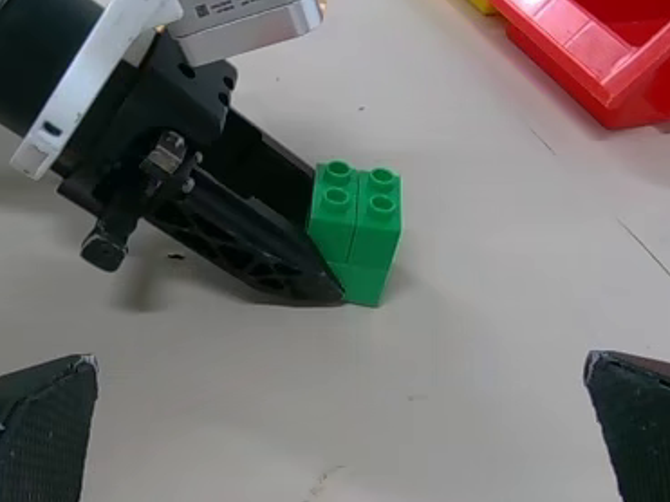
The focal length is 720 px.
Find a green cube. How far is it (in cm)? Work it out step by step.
Position in the image: (365, 230)
Endpoints: (343, 299), (362, 171)
Apparent size = sqrt((362 - 343)**2 + (299 - 171)**2) = 129 px
Actual size ~ 4.4 cm
Distance = focal length * actual size / apparent size = 720 * 4.4 / 129 = 24.6 cm
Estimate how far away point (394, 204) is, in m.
0.230
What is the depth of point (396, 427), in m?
0.222
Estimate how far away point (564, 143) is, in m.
0.353
